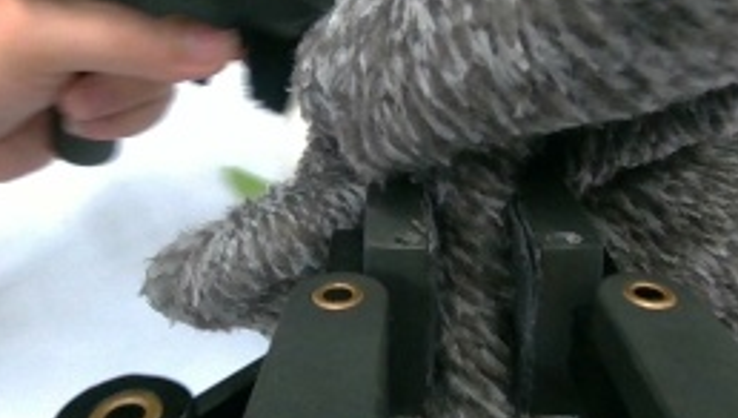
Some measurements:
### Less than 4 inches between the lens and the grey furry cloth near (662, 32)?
Yep

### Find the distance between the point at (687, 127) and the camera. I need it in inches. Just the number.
3.1

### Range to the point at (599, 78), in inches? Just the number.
2.6

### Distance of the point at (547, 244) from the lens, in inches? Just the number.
2.9

